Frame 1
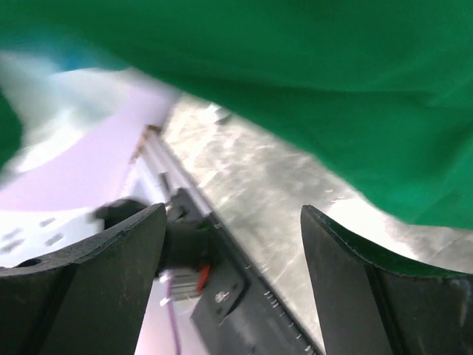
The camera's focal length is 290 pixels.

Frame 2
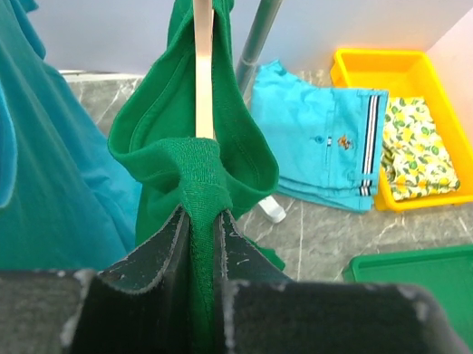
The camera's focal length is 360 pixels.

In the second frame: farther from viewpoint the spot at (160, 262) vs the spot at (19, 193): the spot at (19, 193)
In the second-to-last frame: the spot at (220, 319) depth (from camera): 350 millimeters
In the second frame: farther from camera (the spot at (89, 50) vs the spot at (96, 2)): the spot at (89, 50)
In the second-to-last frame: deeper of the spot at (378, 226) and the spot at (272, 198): the spot at (272, 198)
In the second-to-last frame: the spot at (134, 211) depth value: 313 millimeters
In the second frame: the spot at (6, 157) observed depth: 238 millimeters
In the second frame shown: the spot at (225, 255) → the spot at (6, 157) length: 218 millimeters
